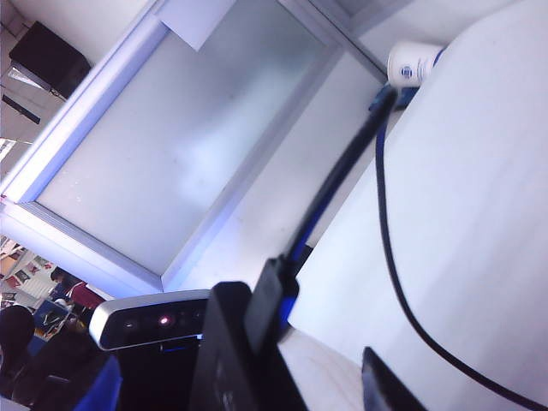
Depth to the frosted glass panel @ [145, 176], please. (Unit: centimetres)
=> 67.4
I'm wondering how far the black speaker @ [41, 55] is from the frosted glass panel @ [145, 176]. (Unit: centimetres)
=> 292.4
